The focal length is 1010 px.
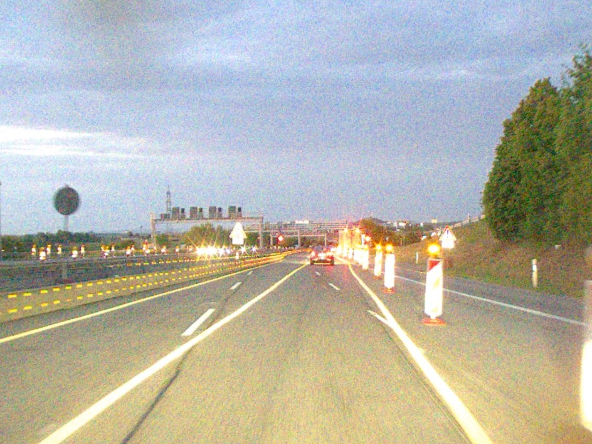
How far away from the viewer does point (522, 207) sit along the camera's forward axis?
58133 mm

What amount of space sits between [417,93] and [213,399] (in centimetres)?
1137

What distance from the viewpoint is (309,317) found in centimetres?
2123

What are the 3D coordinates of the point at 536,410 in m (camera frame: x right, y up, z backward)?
(2.25, -1.68, -9.36)

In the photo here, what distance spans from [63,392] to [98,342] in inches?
207

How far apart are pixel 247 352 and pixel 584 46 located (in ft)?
153

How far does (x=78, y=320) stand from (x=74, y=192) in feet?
28.4

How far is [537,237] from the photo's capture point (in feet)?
183

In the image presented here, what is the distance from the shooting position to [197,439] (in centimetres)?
799

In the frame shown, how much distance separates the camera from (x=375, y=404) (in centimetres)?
977

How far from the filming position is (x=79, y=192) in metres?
28.4

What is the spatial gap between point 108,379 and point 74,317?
9365 millimetres

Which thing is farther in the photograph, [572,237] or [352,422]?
[572,237]

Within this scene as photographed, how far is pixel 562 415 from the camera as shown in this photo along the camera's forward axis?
30.1 feet

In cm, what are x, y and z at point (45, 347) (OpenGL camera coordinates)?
(-366, -175, -1488)

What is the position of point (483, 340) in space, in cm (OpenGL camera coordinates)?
(302, -183, -1625)

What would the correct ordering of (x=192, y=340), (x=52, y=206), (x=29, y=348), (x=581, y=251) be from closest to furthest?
1. (x=29, y=348)
2. (x=192, y=340)
3. (x=52, y=206)
4. (x=581, y=251)

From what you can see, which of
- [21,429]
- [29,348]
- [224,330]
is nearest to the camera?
[21,429]

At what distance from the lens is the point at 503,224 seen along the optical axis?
206 ft

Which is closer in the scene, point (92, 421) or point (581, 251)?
point (92, 421)

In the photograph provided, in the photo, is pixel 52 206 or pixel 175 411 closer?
pixel 175 411

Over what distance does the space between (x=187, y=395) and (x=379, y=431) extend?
269 centimetres

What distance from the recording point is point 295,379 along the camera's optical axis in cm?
1142
